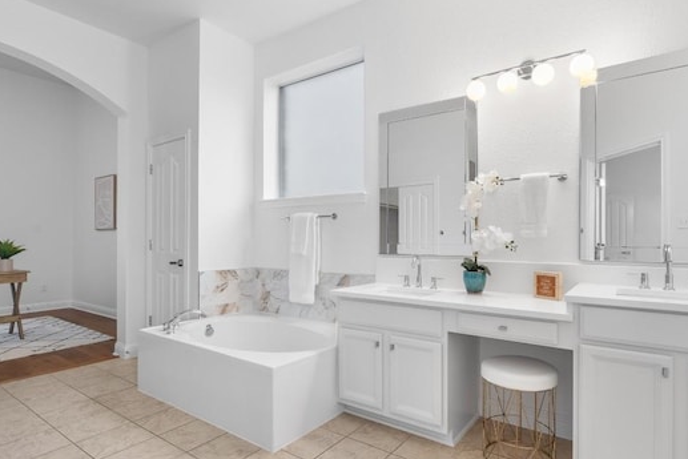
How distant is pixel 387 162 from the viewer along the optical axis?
2.90m

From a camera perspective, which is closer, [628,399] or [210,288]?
[628,399]

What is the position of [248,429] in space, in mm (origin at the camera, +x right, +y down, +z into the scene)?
(-512, 1085, 2253)

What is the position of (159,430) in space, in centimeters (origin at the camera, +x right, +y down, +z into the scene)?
(-105, 115, 242)

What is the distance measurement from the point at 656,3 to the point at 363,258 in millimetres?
2230

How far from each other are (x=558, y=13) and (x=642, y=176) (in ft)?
3.33

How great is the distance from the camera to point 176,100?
3.70 meters

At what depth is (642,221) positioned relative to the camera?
1.91m

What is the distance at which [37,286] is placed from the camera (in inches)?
238

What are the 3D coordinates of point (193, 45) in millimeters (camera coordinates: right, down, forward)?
(-1243, -1535, 3552)

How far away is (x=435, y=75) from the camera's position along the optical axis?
2660 millimetres

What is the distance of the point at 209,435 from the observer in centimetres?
233

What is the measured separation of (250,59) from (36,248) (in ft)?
14.4

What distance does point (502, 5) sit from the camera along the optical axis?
7.84 feet

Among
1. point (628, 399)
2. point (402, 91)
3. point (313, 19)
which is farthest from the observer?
point (313, 19)

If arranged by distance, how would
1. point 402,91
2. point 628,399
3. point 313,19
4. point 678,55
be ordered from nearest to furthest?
1. point 628,399
2. point 678,55
3. point 402,91
4. point 313,19

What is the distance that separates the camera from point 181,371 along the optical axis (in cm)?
270

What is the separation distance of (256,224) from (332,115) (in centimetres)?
122

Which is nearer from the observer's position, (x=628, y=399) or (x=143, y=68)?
(x=628, y=399)

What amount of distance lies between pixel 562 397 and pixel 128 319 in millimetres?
3595

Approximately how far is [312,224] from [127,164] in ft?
6.59

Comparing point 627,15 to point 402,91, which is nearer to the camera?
point 627,15

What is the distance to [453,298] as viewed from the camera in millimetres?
2130
